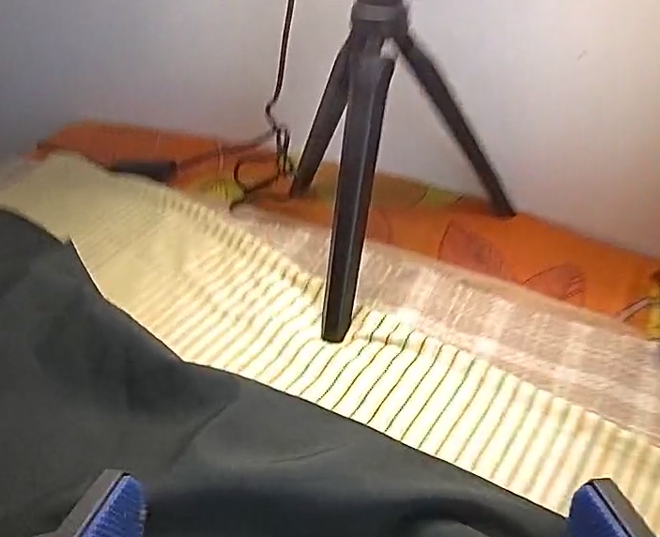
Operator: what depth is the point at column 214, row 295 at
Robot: approximately 13.6 inches
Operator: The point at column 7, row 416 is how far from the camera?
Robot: approximately 11.3 inches
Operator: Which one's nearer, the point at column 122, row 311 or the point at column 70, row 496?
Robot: the point at column 70, row 496
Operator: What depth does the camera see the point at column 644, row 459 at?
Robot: approximately 9.4 inches
